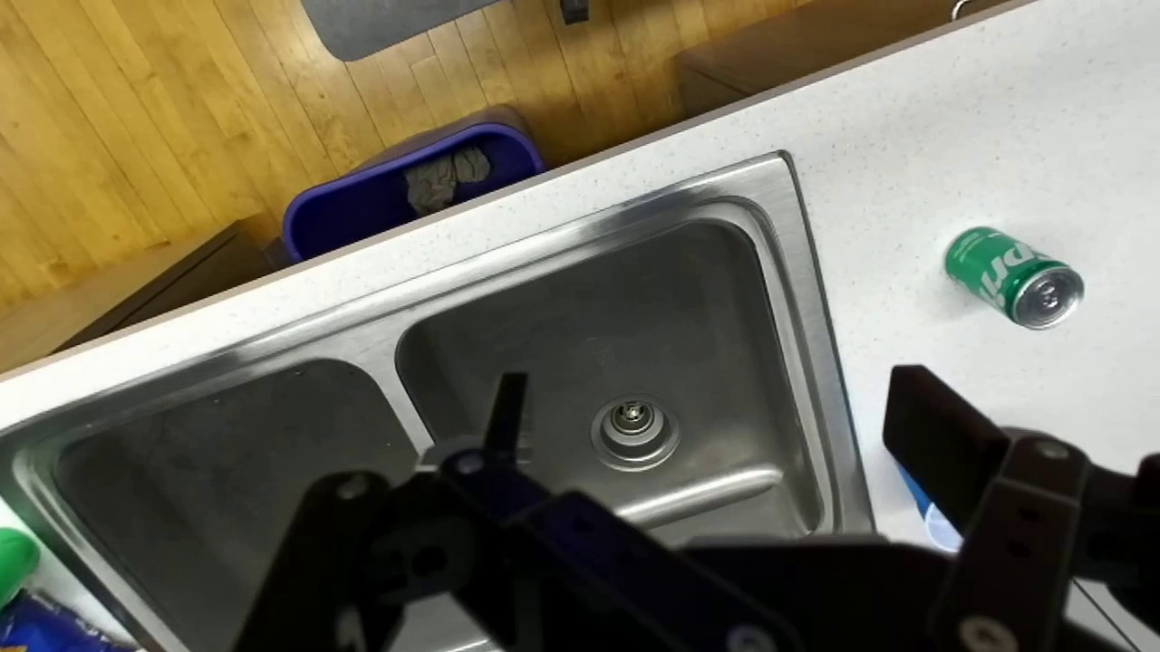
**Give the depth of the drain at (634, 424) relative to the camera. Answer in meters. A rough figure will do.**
0.81 m

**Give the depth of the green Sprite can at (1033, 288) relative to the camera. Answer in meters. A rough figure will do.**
0.53 m

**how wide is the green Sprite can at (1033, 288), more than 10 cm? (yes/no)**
No

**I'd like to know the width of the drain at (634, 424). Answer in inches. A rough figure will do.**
4 in

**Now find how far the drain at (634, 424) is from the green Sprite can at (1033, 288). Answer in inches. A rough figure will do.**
17 in

